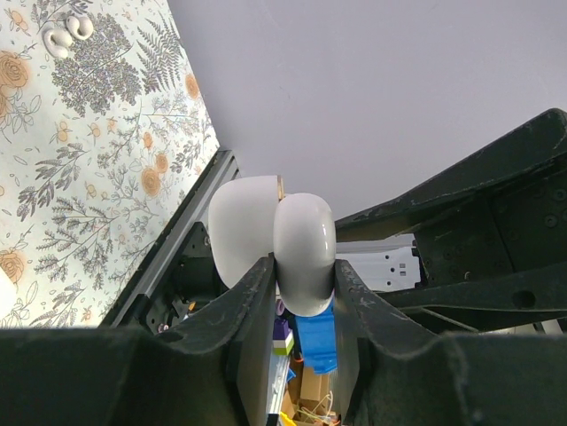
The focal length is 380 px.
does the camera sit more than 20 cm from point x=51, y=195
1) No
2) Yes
2) Yes
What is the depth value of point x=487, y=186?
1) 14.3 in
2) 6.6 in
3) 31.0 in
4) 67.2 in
2) 6.6 in
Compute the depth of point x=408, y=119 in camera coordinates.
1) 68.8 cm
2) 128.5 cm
1) 68.8 cm
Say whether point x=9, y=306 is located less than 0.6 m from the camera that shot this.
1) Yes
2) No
1) Yes
